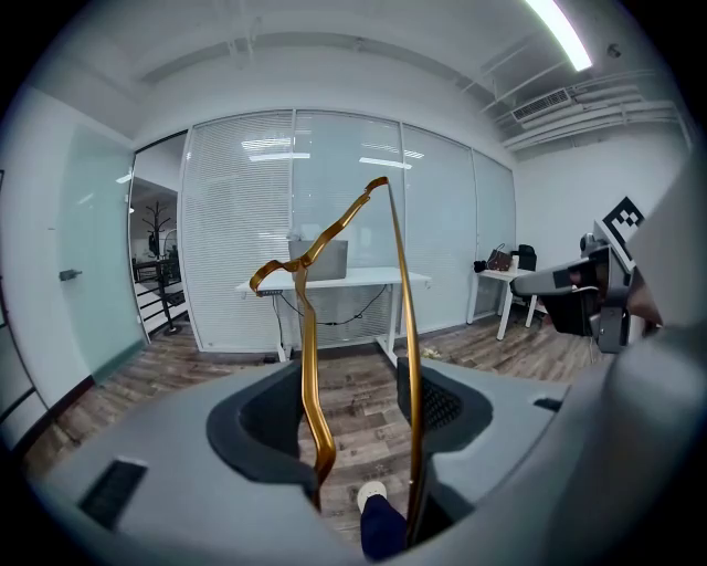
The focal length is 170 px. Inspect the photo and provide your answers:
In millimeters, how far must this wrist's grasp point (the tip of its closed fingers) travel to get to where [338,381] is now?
1268

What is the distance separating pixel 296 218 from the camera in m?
1.339

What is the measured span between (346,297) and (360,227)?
67.2 cm

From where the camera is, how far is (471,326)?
186.6cm

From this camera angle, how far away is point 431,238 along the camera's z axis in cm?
165.1

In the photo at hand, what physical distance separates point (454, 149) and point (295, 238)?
2145 mm

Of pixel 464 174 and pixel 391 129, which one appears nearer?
pixel 391 129

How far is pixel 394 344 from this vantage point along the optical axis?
1662 mm

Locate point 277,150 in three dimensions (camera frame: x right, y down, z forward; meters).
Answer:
(-0.664, -1.147, 1.186)

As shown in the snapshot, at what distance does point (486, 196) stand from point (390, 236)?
5.336ft

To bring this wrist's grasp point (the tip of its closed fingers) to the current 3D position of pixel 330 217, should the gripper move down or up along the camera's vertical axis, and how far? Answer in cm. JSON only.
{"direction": "up", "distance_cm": 60.5}

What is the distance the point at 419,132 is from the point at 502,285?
2491 mm

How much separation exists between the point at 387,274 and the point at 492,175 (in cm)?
236.9

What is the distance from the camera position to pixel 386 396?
100.7 cm

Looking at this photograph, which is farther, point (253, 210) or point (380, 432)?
point (253, 210)

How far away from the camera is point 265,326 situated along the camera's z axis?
144.1 cm

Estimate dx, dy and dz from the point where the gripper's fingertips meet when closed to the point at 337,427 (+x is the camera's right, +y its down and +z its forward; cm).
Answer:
(-9.7, 80.0, 66.9)

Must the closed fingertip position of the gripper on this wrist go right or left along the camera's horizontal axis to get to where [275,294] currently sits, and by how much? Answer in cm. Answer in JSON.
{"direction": "left", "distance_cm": 41.7}

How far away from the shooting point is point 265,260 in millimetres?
1344

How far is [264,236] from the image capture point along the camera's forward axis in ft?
4.288

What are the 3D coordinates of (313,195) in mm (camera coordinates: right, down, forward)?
(-342, -737, 1332)

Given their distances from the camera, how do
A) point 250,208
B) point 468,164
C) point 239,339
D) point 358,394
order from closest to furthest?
point 358,394, point 250,208, point 239,339, point 468,164

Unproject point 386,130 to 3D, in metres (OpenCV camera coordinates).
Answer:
(0.339, -1.521, 1.347)

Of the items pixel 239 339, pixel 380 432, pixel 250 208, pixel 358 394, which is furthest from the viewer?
pixel 239 339

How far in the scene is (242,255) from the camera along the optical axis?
1.289 m

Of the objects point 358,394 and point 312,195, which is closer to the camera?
point 358,394

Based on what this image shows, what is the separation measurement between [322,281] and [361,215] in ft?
2.715
